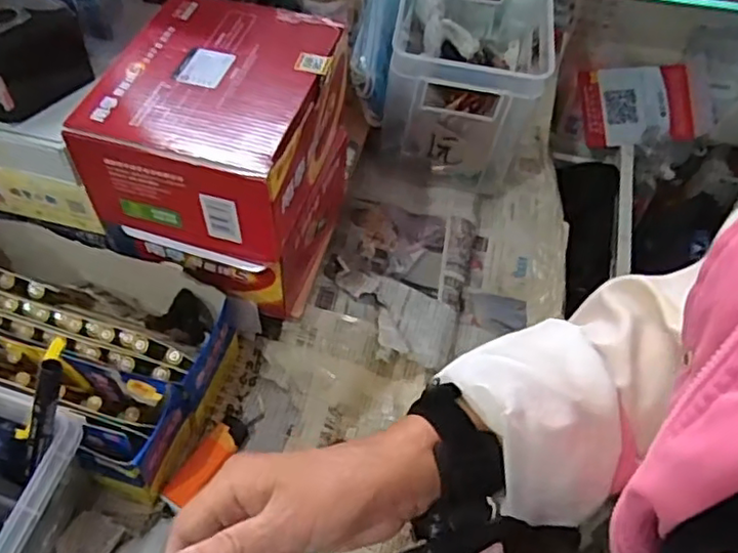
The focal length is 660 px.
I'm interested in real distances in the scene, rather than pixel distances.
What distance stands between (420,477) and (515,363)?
3.08 inches

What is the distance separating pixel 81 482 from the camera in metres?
0.479

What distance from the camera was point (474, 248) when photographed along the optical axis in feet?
2.341

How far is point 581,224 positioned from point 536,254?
0.177 m

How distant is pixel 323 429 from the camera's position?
21.14 inches

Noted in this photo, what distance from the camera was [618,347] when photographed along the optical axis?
1.192 feet

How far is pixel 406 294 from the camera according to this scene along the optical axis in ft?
2.049

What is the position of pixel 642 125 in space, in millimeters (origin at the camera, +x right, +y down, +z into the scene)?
(395, -219, 988)

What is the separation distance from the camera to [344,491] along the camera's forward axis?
1.026 ft

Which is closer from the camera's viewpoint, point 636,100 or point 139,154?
point 139,154

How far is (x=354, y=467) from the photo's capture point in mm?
320

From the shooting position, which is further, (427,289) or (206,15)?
(427,289)

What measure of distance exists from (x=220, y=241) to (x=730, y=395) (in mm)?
332

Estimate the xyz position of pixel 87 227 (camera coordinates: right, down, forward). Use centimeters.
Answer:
(-22.2, -3.8, 50.6)

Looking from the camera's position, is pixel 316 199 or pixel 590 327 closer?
pixel 590 327

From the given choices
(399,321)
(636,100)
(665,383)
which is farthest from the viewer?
(636,100)

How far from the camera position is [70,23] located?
0.447 metres

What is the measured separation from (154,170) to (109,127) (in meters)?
0.041

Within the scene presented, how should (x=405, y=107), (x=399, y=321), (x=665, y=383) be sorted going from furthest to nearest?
(x=405, y=107)
(x=399, y=321)
(x=665, y=383)

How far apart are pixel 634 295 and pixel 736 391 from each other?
13.6 cm

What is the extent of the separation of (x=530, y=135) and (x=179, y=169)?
524 mm

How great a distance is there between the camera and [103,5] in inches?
18.43

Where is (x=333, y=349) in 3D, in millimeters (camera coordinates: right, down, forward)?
(-31, 64, 577)
